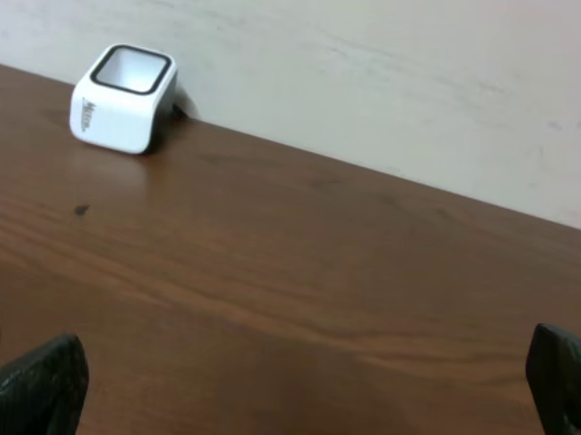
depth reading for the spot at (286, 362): 0.301m.
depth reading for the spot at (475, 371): 0.338m.
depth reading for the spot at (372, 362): 0.320m.
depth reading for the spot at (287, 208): 0.476m.
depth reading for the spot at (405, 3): 0.515m.
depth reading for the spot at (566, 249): 0.563m.
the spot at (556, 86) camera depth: 0.543m.
